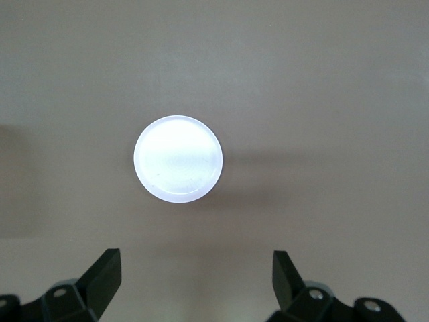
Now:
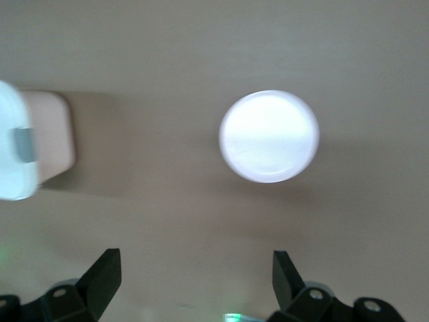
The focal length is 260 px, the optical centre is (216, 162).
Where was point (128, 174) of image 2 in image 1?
[39, 211]
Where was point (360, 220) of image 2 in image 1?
[272, 225]
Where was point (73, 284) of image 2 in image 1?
on the gripper
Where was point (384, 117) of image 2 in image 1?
[277, 132]
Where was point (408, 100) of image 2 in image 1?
[293, 117]
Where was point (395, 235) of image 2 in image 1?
[302, 235]
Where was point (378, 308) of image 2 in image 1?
on the gripper
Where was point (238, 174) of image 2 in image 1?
[157, 197]
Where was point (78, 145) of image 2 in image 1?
out of view
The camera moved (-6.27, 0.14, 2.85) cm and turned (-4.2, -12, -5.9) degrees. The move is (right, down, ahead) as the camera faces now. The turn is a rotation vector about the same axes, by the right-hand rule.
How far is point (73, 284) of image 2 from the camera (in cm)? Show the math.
Match in image 1: it moves with the camera, so can't triangulate
Depth ~ 11.2 cm
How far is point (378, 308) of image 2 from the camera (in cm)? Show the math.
Match in image 1: it moves with the camera, so can't triangulate
Depth ~ 9.3 cm
